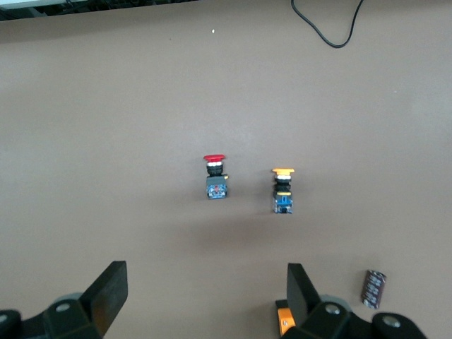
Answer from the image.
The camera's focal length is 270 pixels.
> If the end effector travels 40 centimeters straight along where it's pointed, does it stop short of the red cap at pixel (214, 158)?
no
